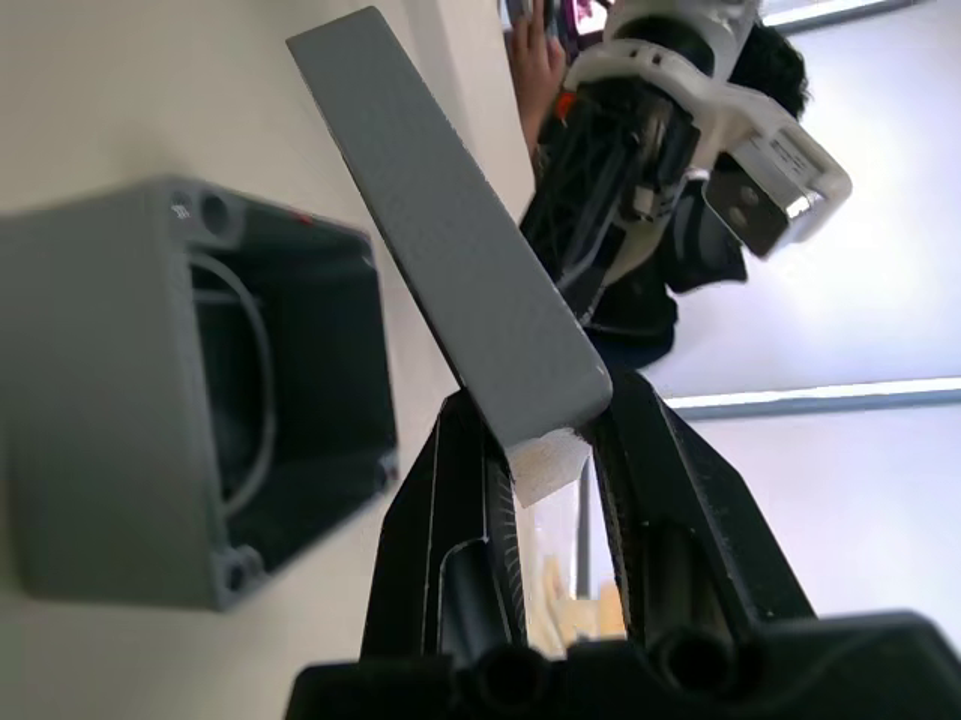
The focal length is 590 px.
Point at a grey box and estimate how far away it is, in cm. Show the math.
Pixel: (131, 393)
Endpoints: (173, 178), (216, 606)
Size in the image = √((216 - 173)² + (606 - 178)²) = 430 px
True size ≈ 6.4 cm
Depth = focal length × true size / size in the image = 590 × 6.4 / 430 = 8.8 cm
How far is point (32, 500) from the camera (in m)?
0.09
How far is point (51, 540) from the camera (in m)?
0.09
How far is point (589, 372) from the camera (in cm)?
7.5
